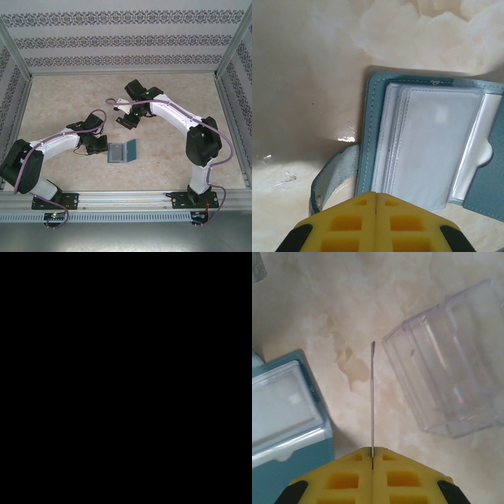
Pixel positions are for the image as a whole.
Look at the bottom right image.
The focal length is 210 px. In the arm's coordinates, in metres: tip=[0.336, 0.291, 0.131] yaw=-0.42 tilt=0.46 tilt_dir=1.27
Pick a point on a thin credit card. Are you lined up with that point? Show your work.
Thin credit card: pixel (372, 399)
Where the gripper would land: (379, 415)
Gap right in the image ~ -0.007 m
Gap up in the image ~ 0.018 m
Image right, in the arm's axes = (cos(yaw), sin(yaw)) = (cos(-0.42), sin(-0.42)) = (0.913, -0.408)
Image up, in the arm's axes = (-sin(yaw), cos(yaw)) = (0.408, 0.913)
Move = gap right * image right + gap up * image up = -0.007 * (0.913, -0.408) + 0.018 * (0.408, 0.913) = (0.001, 0.019) m
Goal = tip + move = (0.336, 0.291) + (0.001, 0.019) = (0.337, 0.310) m
Distance to move = sqrt(0.001**2 + 0.019**2) = 0.019 m
Lined up (within 0.02 m)? 0.019 < 0.02, so yes
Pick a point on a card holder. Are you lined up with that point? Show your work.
Card holder: pixel (272, 409)
Where the gripper would land: (379, 415)
Gap right in the image ~ -0.108 m
Gap up in the image ~ 0.008 m
Image right, in the arm's axes = (cos(yaw), sin(yaw)) = (cos(-0.42), sin(-0.42)) = (0.913, -0.408)
Image up, in the arm's axes = (-sin(yaw), cos(yaw)) = (0.408, 0.913)
Move = gap right * image right + gap up * image up = -0.108 * (0.913, -0.408) + 0.008 * (0.408, 0.913) = (-0.095, 0.051) m
Goal = tip + move = (0.336, 0.291) + (-0.095, 0.051) = (0.241, 0.342) m
Distance to move = sqrt((-0.095)**2 + 0.051**2) = 0.108 m
Lined up (within 0.02 m)? 0.108 >= 0.02, so no
